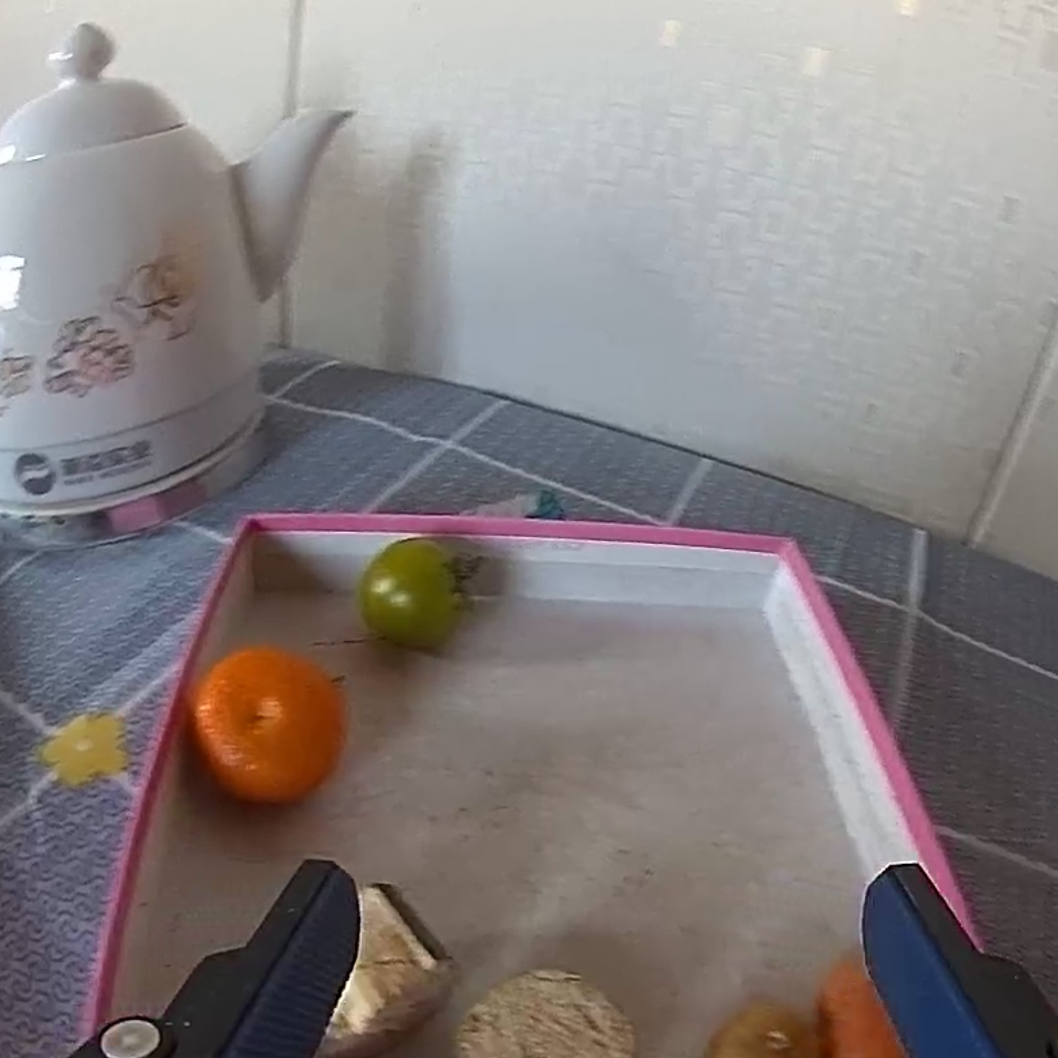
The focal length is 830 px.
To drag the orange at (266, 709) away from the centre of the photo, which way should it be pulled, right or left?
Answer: left
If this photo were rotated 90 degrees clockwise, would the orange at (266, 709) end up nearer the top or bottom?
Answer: top
